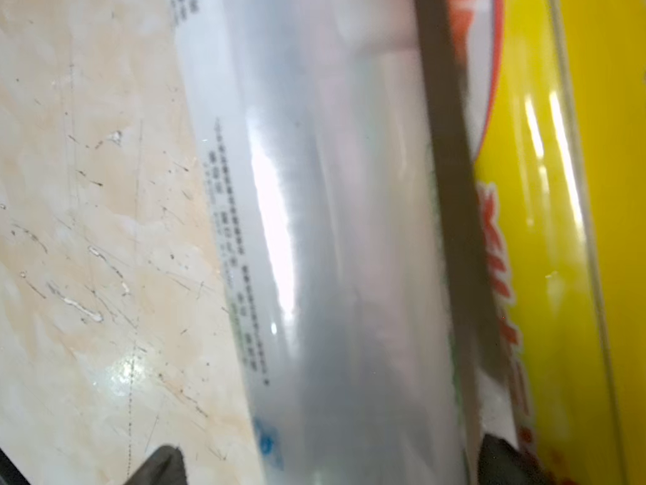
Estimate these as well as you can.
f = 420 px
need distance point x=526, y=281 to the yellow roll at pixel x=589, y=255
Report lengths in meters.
about 0.011 meters
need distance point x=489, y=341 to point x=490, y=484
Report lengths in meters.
about 0.034 meters
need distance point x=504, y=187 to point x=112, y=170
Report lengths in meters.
about 0.123 meters
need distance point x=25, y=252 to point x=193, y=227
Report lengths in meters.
about 0.078 meters
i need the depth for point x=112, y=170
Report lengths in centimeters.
about 14.1 centimeters
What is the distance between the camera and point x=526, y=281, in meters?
about 0.073 meters
